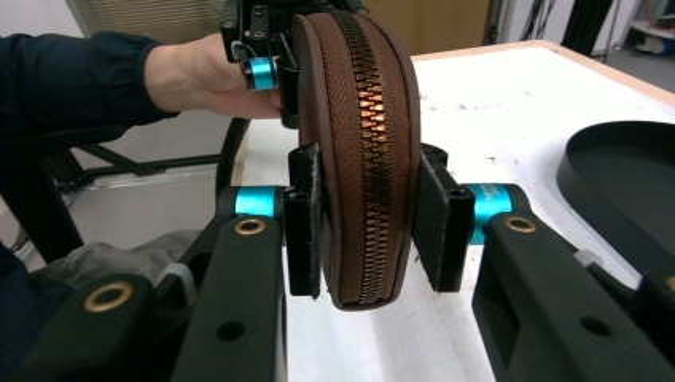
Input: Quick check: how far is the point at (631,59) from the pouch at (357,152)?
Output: 279.0 centimeters
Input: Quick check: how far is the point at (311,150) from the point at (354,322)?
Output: 15.8 centimeters
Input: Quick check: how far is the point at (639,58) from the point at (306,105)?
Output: 281.6 centimeters
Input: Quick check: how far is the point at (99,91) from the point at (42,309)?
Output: 21.2 centimeters
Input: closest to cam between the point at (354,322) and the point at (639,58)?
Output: The point at (354,322)
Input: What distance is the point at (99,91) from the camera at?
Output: 32.1 centimeters
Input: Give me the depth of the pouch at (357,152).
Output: 9.7 centimeters
